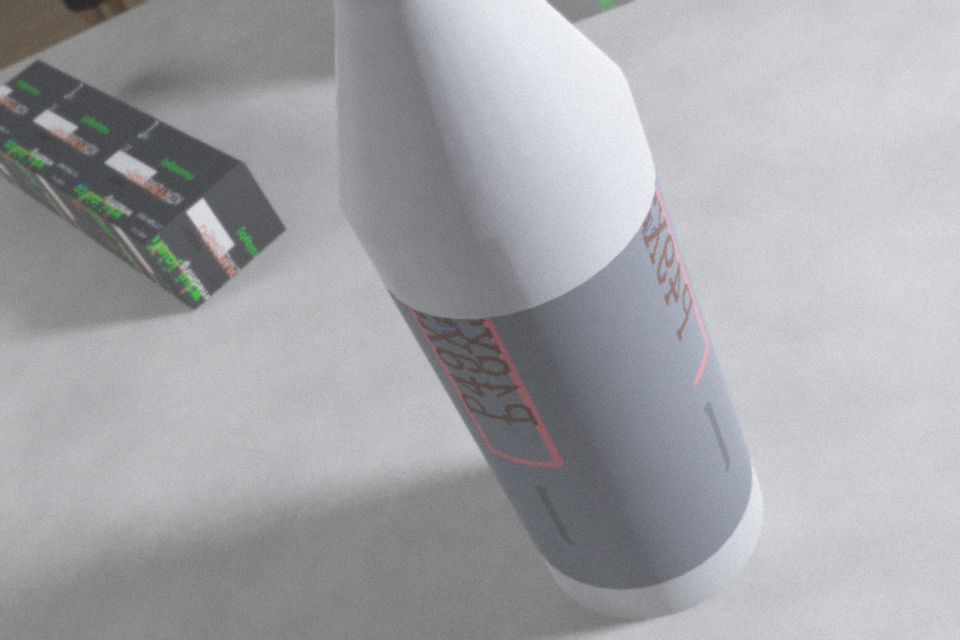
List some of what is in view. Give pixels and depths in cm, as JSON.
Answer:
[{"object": "box", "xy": [133, 183], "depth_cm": 46.7}]

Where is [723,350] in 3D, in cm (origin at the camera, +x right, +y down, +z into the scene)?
(7.2, 0.9, 35.7)

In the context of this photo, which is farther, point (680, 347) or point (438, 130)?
point (680, 347)

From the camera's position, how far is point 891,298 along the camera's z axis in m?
0.348

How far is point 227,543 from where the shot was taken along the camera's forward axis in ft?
1.227

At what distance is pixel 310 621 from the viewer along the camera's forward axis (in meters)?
0.343

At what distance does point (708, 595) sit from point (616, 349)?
0.094m

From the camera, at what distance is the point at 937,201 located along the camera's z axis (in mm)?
367

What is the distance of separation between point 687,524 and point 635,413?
44 mm

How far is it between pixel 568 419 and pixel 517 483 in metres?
0.033

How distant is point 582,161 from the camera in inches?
8.46

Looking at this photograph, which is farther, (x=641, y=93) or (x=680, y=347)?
(x=641, y=93)

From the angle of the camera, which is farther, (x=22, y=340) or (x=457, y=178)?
(x=22, y=340)

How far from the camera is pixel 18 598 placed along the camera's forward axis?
0.389 meters

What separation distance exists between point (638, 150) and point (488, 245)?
0.036 m

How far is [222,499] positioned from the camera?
38.8 cm

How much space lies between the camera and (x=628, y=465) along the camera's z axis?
263 millimetres

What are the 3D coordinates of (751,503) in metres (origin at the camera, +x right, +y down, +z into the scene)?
(0.068, 0.046, 0.304)
